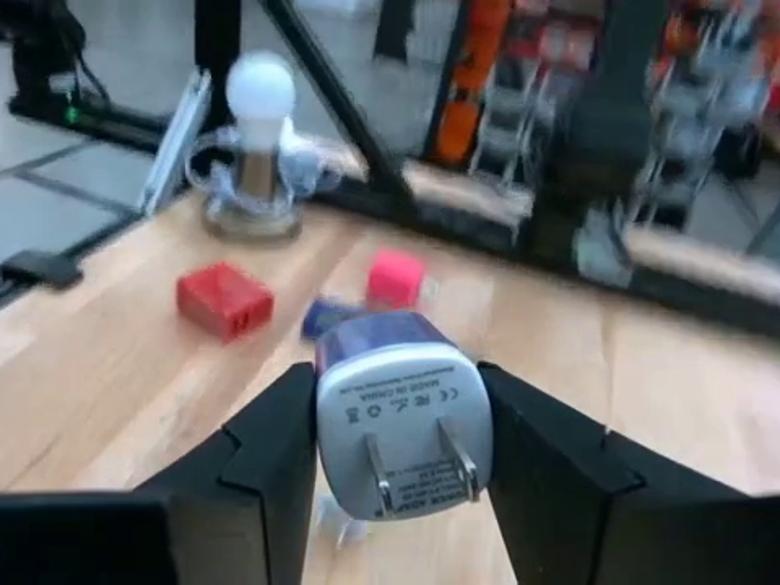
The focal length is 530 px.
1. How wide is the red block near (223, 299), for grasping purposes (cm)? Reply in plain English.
Measured across, the red block near (223, 299) comes to 6.4 centimeters.
